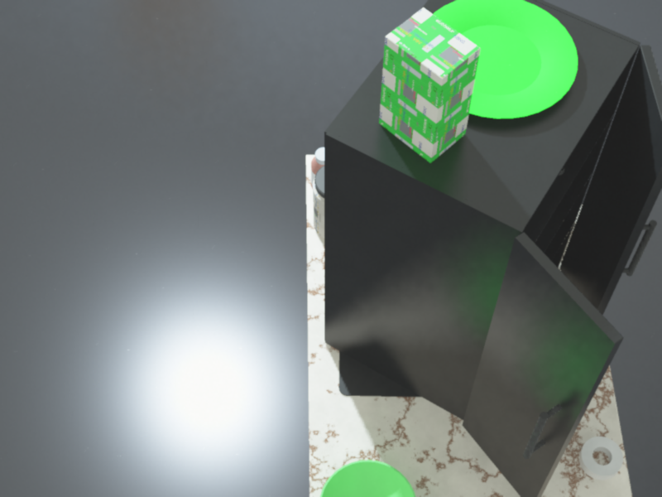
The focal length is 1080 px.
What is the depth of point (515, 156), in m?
1.373
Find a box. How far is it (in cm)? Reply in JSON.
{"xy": [427, 84], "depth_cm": 125.8}
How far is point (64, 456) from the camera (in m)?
2.626
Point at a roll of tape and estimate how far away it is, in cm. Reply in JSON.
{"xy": [606, 448], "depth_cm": 178.0}
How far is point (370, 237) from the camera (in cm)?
152.7
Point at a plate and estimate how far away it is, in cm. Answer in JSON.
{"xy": [514, 55], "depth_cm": 145.7}
